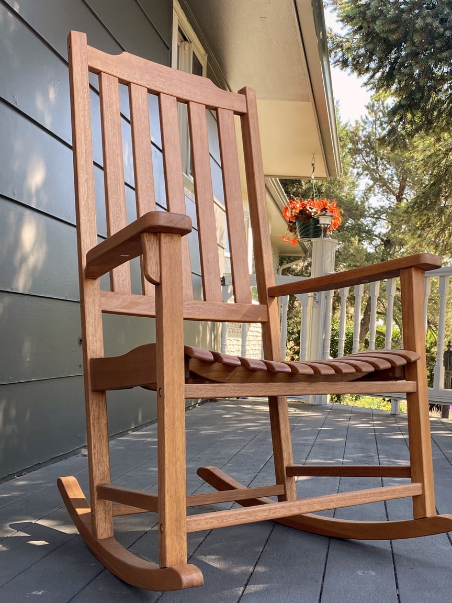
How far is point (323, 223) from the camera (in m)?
5.656
